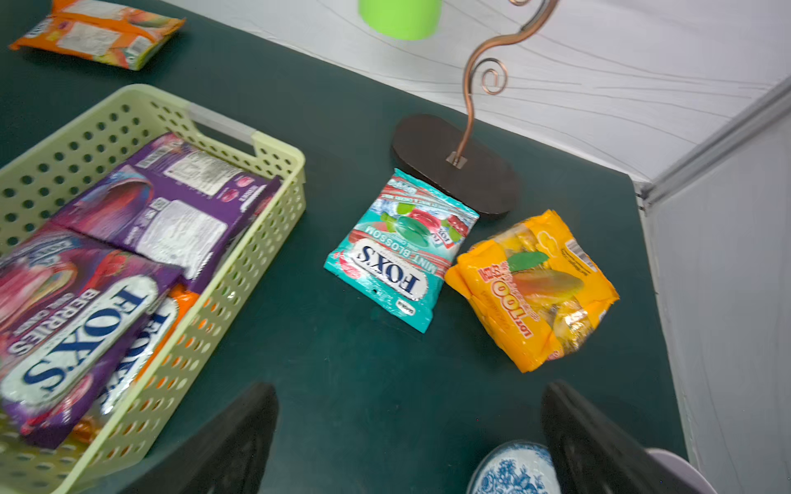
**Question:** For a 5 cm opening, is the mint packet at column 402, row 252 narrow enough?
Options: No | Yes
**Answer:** No

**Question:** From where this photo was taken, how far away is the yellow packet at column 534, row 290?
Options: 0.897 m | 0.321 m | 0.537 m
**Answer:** 0.321 m

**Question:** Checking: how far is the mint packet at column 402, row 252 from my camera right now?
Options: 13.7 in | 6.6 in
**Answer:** 13.7 in

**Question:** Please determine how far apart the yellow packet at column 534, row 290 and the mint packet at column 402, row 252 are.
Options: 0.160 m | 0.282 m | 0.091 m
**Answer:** 0.160 m

